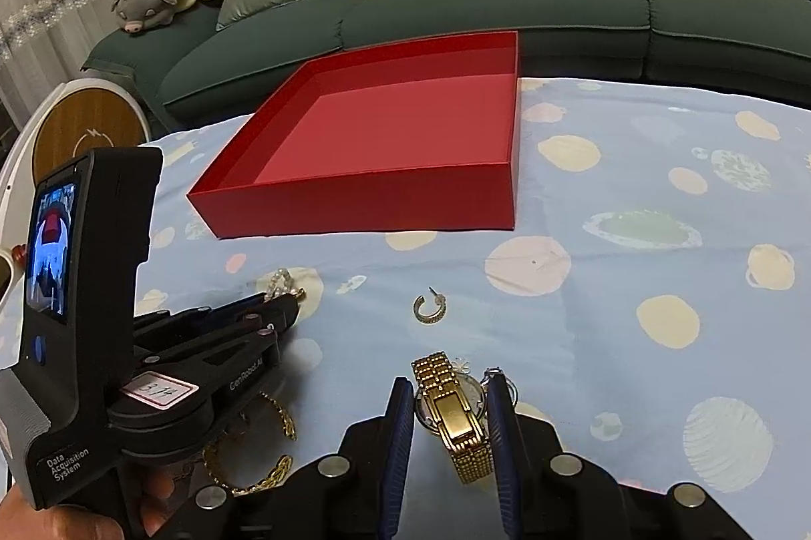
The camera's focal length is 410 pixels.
Could you tell me the width of the gold watch at pixel (456,424)? Tell me briefly.
Best guess: 1.4 cm.
Which one is less deep in the scene, the gold watch at pixel (456,424) or the red box? Tell me briefly.
The gold watch, it seems.
